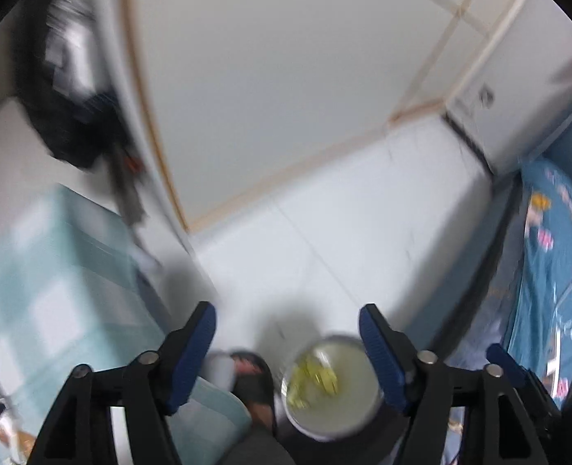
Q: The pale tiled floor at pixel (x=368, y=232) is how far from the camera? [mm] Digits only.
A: 814
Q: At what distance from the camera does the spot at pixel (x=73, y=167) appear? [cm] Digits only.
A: 69.7
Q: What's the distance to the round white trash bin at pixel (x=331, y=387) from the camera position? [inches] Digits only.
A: 20.0
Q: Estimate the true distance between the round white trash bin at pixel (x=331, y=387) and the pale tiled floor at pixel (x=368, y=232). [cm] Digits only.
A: 50.5
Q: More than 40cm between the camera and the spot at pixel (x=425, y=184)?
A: yes
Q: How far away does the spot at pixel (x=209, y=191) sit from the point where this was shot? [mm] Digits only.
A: 521
